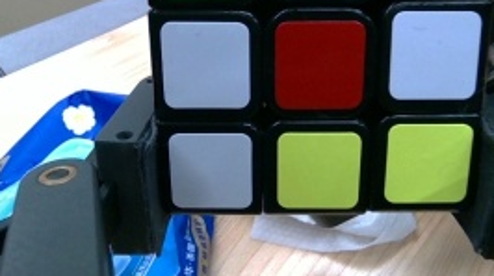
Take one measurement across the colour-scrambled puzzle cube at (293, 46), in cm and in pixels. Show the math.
Actual size ≈ 6.2 cm
Opposite edges: (153, 50), (485, 42)
Apparent size = √((485 - 153)² + (50 - 42)²) = 332 px
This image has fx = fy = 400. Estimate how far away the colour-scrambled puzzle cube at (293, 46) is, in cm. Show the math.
Depth = focal length · actual size / apparent size = 400 · 6.2 / 332 = 7.5 cm
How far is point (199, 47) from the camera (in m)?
0.077
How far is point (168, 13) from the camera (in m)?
0.075
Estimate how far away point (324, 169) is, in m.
0.081
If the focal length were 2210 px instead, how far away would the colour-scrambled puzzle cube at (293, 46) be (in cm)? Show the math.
Depth = focal length · actual size / apparent size = 2210 · 6.2 / 332 = 41.3 cm
